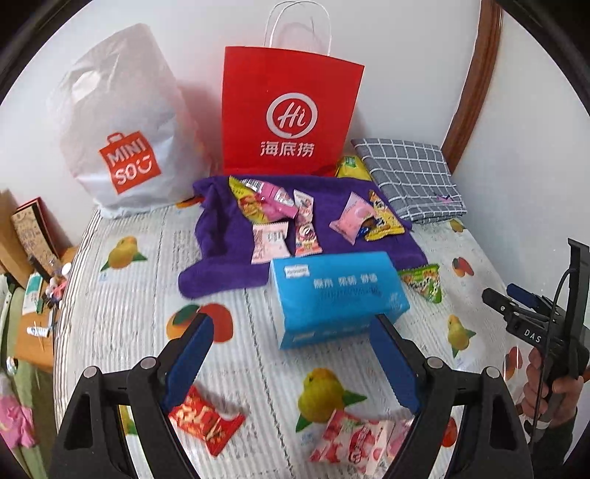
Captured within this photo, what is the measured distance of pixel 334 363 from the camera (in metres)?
0.24

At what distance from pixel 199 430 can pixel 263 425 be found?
0.07m

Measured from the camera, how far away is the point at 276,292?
226 mm

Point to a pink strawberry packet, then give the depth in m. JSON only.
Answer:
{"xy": [354, 439], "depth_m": 0.164}

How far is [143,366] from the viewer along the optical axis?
6.3cm

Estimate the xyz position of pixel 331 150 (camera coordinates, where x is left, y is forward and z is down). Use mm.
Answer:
(-74, 388, -198)

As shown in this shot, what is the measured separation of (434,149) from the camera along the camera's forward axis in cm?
52.6

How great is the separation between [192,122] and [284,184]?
0.672 ft

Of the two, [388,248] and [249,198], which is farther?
[388,248]

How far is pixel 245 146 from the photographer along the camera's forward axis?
0.35 m

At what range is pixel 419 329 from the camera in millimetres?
277

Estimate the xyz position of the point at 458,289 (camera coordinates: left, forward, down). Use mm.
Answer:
(-310, 336, 63)

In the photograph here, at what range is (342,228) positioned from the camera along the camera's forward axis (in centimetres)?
35.5

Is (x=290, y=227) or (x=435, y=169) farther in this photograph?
(x=435, y=169)

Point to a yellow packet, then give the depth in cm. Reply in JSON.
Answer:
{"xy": [384, 217], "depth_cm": 36.2}

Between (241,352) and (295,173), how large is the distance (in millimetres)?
326

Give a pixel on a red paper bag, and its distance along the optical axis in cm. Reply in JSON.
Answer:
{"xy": [288, 110], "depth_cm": 30.8}

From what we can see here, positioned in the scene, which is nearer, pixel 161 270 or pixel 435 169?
pixel 161 270

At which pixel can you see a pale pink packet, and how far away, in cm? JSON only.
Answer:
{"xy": [269, 243], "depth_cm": 30.9}

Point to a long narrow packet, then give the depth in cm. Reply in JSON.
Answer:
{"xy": [306, 228], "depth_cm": 33.3}

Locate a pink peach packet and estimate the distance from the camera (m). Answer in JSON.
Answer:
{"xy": [352, 217], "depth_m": 0.342}

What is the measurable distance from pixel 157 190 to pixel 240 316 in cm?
24.6

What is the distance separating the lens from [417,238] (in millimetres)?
406
